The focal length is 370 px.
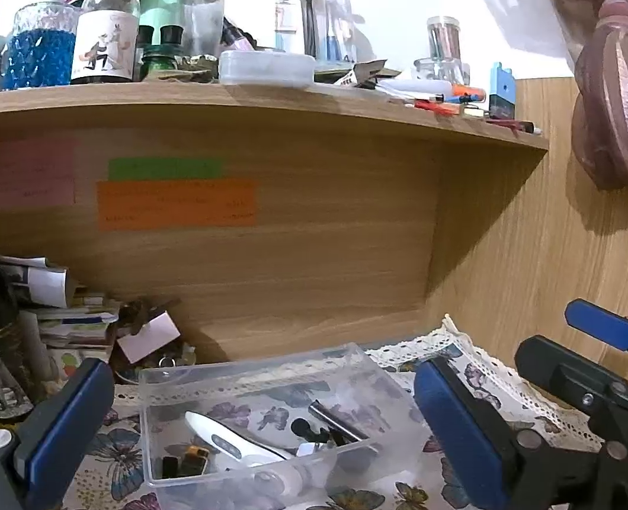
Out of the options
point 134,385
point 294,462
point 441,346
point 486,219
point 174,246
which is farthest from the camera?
point 441,346

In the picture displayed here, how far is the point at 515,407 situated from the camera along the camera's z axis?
42.3cm

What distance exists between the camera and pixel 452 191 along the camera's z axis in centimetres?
56.4

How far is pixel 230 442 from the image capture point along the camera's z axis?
1.029 feet

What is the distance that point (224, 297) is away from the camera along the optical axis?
0.495 meters

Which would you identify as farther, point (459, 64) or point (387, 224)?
point (387, 224)

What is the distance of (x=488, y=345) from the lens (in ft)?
1.643

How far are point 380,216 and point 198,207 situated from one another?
0.905ft

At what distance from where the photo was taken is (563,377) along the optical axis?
11.0cm

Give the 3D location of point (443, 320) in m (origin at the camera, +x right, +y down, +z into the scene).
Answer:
(0.215, 0.105, 0.570)

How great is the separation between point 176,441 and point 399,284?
43.2cm

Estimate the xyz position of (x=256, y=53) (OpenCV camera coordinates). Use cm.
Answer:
(-3.3, -13.0, 20.7)

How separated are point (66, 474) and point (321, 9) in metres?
0.510

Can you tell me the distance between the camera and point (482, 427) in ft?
0.246

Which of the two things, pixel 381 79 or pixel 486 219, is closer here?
pixel 381 79

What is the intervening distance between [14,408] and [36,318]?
0.093 meters

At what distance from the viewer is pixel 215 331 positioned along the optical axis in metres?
0.500

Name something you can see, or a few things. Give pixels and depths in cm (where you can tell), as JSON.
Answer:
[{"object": "clear plastic box", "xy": [242, 491]}, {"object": "curtain", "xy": [621, 53]}, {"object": "wooden shelf", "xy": [206, 98], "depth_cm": 22.1}, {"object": "dark pen-like stick", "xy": [339, 423], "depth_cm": 37.9}]
